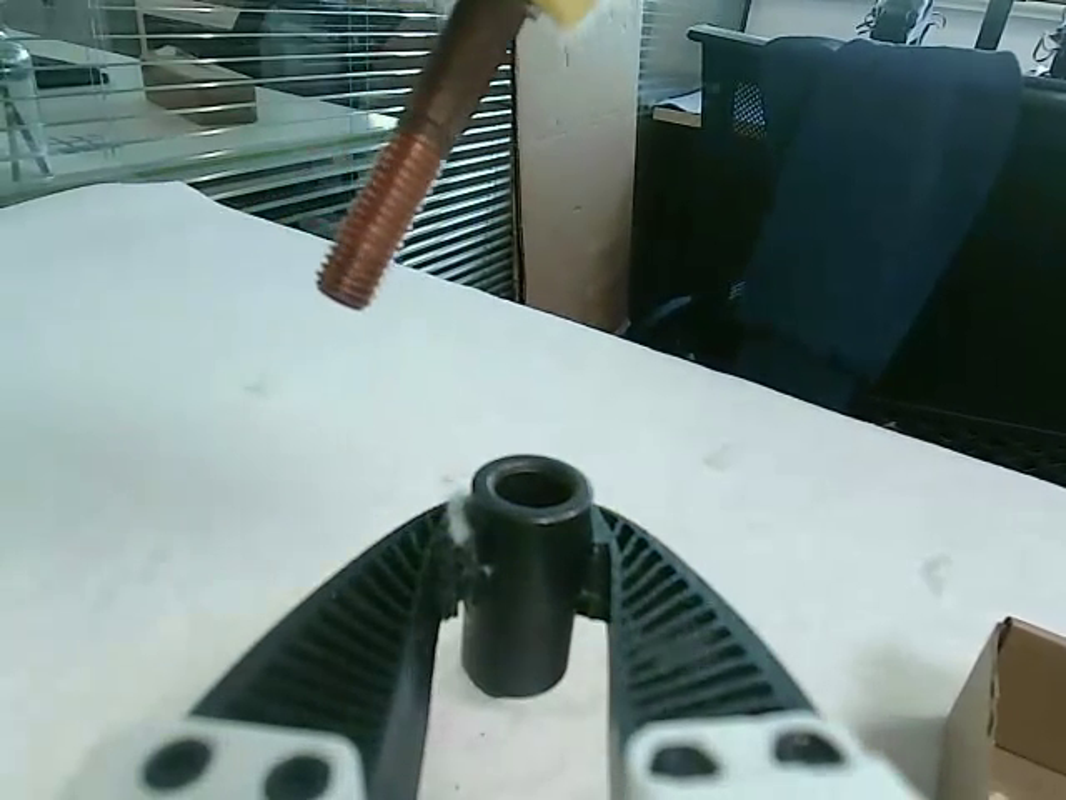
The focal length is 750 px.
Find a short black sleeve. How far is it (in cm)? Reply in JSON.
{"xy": [530, 584], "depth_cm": 11.7}
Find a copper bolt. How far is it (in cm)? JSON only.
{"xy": [408, 159], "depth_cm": 10.8}
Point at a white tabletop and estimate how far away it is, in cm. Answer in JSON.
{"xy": [185, 402], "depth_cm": 40.4}
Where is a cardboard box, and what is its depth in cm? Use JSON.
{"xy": [1011, 722], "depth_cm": 24.9}
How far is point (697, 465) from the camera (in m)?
0.393
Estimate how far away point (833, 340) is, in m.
0.481
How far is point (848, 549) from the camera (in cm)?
34.5
